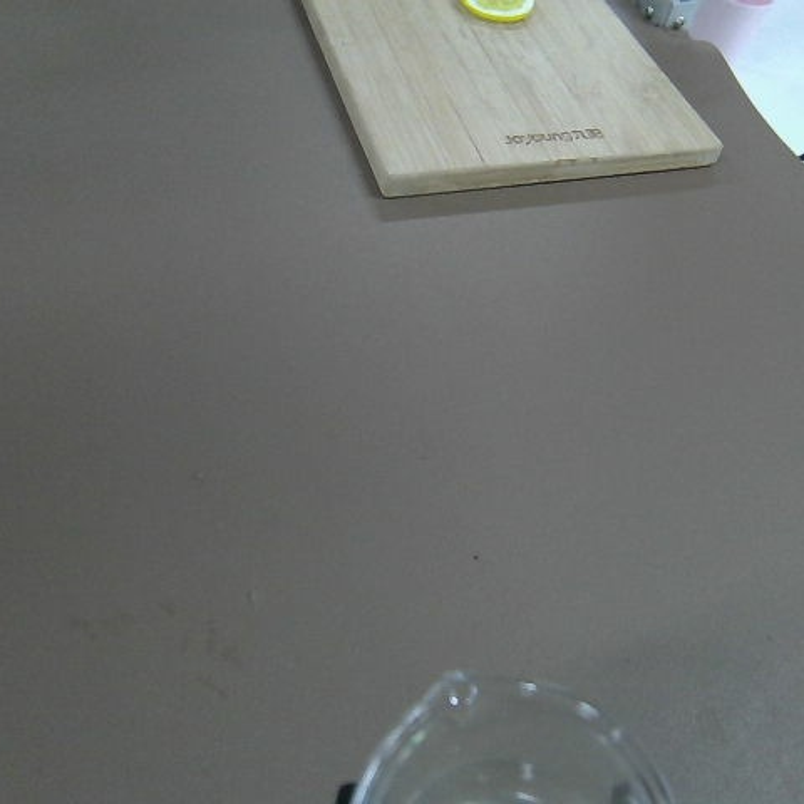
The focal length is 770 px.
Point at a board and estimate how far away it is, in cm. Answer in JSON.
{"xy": [459, 101], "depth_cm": 50.4}
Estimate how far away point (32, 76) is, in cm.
48.4
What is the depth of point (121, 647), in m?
0.290
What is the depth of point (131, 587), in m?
0.304
